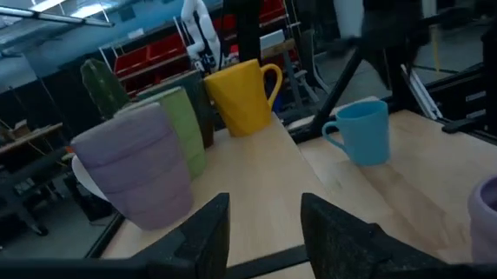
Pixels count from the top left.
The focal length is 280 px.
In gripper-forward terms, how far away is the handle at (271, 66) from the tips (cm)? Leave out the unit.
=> 36.9
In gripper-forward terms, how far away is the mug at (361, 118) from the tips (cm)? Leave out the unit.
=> 37.2
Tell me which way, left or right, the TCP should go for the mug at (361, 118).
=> right
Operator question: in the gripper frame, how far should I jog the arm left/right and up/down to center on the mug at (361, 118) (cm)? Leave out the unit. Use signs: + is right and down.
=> [18.5, 4.1]
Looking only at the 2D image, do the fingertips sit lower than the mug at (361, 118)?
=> Yes.
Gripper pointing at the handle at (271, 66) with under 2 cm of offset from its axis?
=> No.
